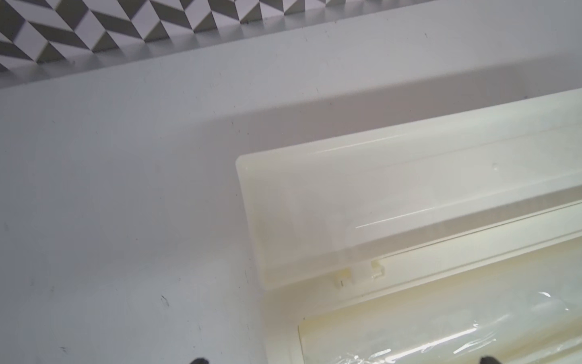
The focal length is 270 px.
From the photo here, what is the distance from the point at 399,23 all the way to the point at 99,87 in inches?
13.49

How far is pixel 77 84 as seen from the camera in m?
0.311

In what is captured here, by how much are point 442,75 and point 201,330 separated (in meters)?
0.351

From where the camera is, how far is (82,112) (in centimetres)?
29.9

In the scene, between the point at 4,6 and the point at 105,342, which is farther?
the point at 4,6

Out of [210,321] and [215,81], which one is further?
[215,81]

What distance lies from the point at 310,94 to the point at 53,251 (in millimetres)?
275

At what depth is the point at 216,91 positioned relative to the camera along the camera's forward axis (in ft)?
0.994

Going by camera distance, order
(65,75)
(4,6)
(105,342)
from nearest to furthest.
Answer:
(105,342), (4,6), (65,75)

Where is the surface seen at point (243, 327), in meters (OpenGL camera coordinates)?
(-0.039, -0.114, -0.222)

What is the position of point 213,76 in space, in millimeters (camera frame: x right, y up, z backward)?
(-82, 106, -310)

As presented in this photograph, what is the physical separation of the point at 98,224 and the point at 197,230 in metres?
0.087

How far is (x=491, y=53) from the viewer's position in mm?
318

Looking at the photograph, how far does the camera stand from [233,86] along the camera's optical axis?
305 mm

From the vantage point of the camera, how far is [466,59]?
0.315 meters

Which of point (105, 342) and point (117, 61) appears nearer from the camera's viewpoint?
point (105, 342)

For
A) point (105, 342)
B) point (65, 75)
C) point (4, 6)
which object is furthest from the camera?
point (65, 75)

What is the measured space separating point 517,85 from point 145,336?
1.482ft

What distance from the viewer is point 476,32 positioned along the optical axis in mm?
328

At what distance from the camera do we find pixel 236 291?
9.10 inches

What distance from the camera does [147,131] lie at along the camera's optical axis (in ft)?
0.943

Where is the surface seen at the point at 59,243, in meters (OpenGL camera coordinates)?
(-0.200, -0.052, -0.252)

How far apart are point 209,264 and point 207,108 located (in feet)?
0.491
